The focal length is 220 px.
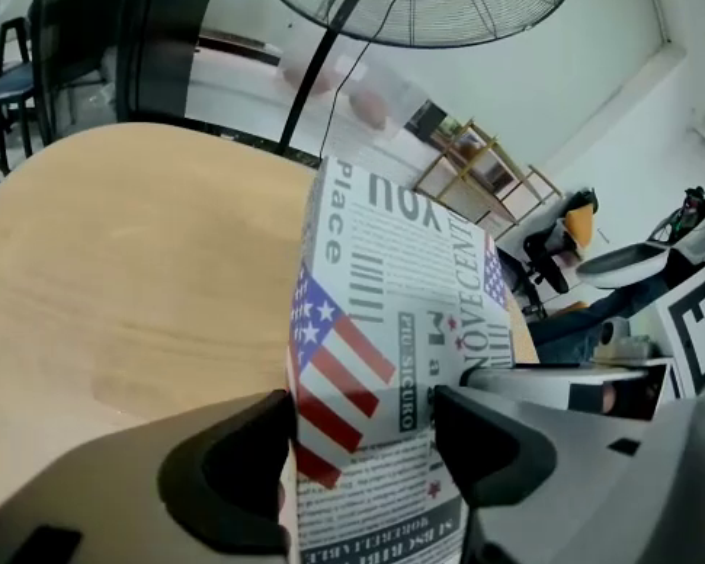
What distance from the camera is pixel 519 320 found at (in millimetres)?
445

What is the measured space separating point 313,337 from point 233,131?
3.957ft

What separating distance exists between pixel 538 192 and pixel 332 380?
2.006 metres

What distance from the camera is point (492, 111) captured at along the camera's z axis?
3.027 feet

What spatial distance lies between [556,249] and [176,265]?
84.33 inches

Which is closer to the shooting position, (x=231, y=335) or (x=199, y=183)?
(x=231, y=335)

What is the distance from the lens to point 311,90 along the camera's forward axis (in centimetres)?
71.3

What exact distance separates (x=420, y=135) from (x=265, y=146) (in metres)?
0.843

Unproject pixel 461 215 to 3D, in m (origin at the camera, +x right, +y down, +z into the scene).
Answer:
(0.794, -0.488, 1.461)

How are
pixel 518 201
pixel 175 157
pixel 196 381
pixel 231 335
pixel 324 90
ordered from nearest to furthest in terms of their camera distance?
1. pixel 196 381
2. pixel 231 335
3. pixel 175 157
4. pixel 324 90
5. pixel 518 201

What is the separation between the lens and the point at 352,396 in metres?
0.073

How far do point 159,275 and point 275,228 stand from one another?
0.128 metres

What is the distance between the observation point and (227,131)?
844 millimetres

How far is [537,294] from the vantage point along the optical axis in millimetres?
1888

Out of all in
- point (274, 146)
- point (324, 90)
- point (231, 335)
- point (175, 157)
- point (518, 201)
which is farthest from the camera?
point (518, 201)

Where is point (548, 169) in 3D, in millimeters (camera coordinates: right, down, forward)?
(1421, -832, 1155)

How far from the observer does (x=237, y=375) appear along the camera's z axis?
6.05 inches

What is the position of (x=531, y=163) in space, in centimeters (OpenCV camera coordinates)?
(126.5, -85.3, 117.5)

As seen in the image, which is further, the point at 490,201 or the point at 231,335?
the point at 490,201

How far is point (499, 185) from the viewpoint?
1.368 metres

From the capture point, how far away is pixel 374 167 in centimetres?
111.1

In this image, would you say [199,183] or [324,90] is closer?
[199,183]

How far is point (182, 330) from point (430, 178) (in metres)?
1.364
